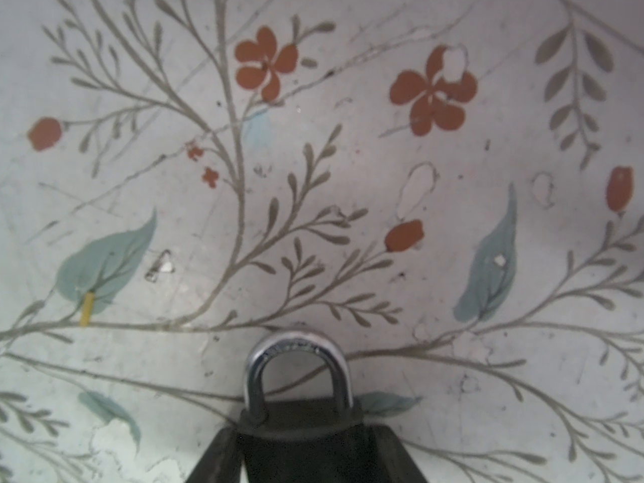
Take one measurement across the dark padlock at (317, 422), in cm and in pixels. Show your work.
True size ≈ 3.2 cm
Opposite edges: (239, 440), (361, 413)
Apparent size = sqrt((361 - 239)^2 + (440 - 413)^2) = 125 px
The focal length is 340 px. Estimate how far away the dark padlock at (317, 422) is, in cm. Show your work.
Depth = focal length * true size / apparent size = 340 * 3.2 / 125 = 8.7 cm
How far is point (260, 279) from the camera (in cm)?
8.3
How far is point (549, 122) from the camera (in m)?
0.073
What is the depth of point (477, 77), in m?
0.070
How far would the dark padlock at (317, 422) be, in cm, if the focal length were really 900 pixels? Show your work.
Depth = focal length * true size / apparent size = 900 * 3.2 / 125 = 23.0 cm
